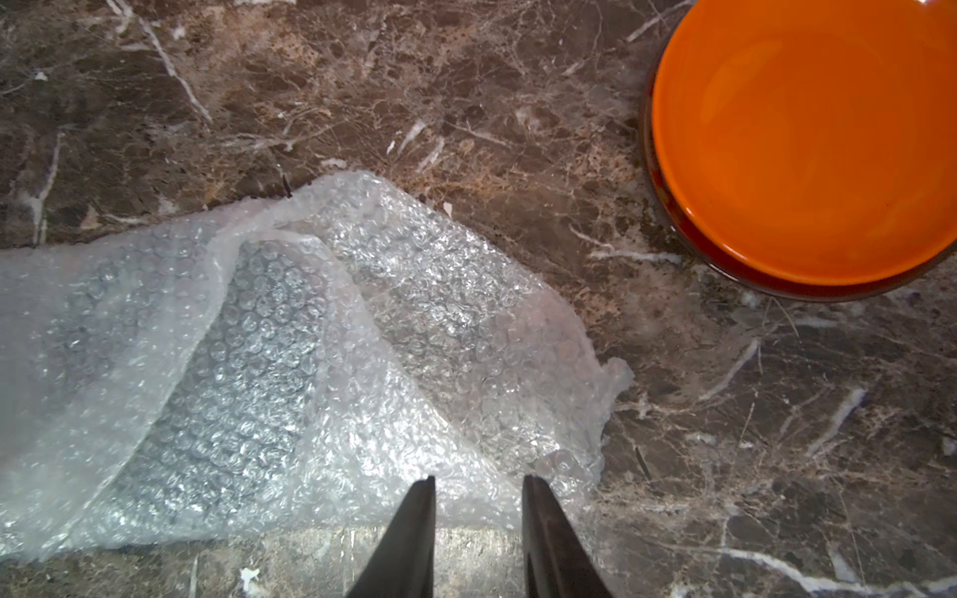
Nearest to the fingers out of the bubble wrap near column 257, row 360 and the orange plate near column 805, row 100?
the bubble wrap
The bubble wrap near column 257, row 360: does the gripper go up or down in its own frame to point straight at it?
down
